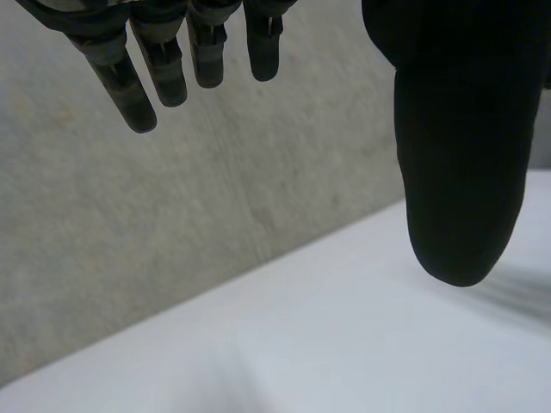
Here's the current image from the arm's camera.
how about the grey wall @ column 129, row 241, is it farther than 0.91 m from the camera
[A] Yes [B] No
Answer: B
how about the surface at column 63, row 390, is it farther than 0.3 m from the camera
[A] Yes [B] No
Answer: A
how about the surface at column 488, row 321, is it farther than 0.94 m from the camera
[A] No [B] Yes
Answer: A
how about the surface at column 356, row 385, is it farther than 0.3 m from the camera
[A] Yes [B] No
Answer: A
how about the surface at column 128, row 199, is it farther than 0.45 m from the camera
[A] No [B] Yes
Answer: B
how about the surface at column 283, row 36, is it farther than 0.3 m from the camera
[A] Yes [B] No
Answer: A
